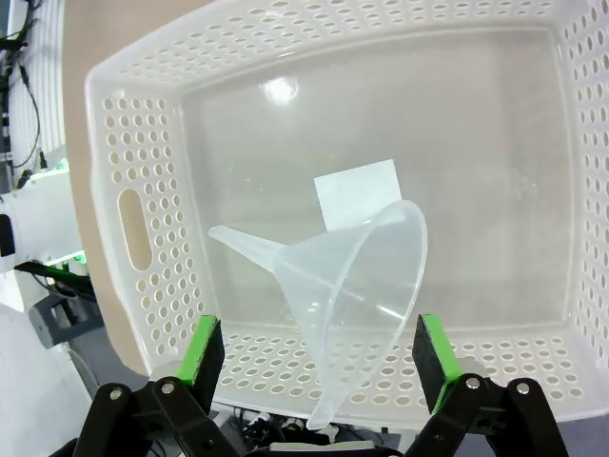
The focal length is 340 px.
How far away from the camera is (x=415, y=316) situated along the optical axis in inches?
8.32

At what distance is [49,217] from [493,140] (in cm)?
53.6

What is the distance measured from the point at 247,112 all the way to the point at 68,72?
24.2 centimetres

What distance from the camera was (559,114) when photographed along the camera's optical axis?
0.151 m

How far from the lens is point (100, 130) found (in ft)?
0.589

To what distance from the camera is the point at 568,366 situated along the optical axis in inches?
5.76

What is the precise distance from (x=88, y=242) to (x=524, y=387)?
0.379 meters

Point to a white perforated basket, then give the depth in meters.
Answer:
[115, 190], 0.194 meters

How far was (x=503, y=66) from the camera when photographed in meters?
0.157

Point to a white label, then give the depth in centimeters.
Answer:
(357,195), 20.7 centimeters

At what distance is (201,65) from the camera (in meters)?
0.197

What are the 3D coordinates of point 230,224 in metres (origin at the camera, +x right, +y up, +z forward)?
(-0.054, 0.008, 0.245)

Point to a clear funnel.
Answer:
(352, 287)

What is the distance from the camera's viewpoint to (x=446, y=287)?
200 mm

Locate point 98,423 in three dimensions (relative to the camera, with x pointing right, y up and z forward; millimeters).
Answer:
(-57, -52, 74)

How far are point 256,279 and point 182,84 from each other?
15.2 cm

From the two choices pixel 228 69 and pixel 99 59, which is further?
pixel 99 59

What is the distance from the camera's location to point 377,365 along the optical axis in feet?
0.640

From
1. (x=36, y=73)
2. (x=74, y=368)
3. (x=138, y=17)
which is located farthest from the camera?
(x=74, y=368)

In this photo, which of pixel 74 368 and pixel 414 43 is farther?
pixel 74 368
